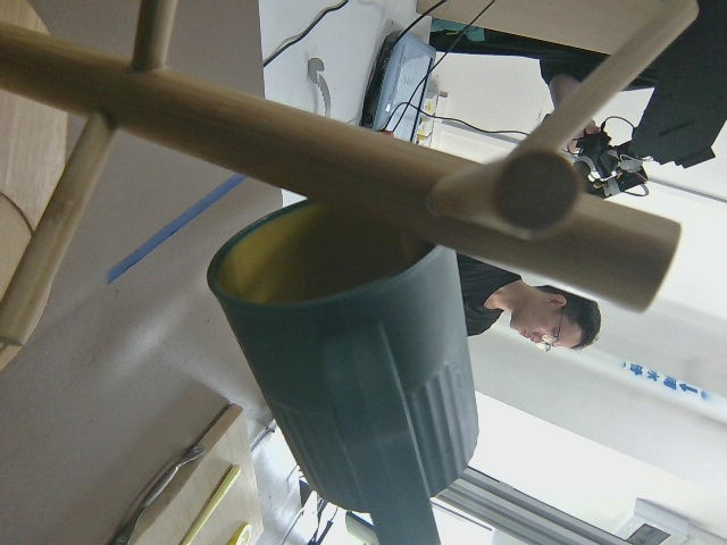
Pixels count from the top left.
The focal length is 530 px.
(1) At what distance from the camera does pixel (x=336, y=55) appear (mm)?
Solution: 756
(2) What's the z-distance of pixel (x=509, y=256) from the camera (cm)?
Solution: 13.8
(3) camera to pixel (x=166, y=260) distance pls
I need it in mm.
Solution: 412
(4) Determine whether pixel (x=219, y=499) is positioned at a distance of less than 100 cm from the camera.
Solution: Yes.
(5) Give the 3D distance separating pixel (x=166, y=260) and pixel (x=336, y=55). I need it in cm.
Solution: 47.3
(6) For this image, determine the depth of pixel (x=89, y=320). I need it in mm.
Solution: 360
